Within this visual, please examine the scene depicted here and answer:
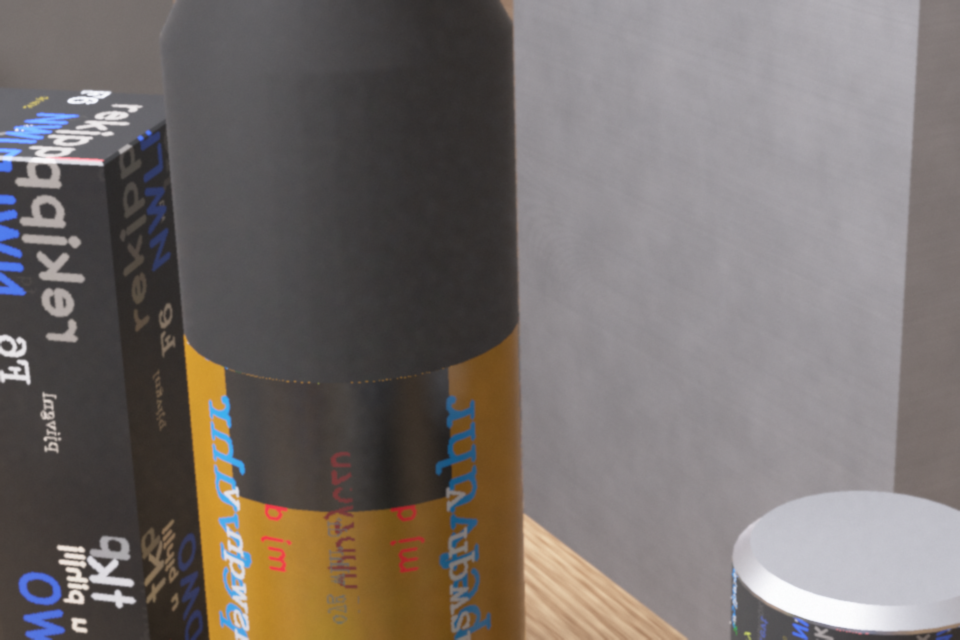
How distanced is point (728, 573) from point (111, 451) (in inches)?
38.21

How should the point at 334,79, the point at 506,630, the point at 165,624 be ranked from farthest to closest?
the point at 165,624
the point at 506,630
the point at 334,79

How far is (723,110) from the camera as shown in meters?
1.360

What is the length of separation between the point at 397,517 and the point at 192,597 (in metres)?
0.125

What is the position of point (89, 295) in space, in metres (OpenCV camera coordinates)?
(-0.105, -0.007, 0.540)

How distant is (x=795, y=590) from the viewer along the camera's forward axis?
0.455 m

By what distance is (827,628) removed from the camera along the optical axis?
0.449 m

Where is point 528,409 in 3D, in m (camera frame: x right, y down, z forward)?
(0.041, 0.076, 1.701)

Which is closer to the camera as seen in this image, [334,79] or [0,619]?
[334,79]

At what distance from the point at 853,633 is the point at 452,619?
0.117 metres

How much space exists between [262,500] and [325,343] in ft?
0.159

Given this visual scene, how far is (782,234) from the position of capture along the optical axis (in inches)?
52.31

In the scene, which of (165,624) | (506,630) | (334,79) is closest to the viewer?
(334,79)

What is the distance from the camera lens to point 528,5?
1.566 meters

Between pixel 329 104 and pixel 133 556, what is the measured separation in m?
0.168

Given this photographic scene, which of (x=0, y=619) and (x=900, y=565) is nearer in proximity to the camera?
(x=900, y=565)

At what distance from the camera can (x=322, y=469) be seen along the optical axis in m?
0.497

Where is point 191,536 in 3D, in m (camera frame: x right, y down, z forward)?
(-0.086, 0.065, 0.600)

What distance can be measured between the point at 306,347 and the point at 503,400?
0.059 m

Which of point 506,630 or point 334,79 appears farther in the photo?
point 506,630

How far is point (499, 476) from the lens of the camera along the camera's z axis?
52.2 cm

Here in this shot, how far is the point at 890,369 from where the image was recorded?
1.256 meters

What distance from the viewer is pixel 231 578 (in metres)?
0.524
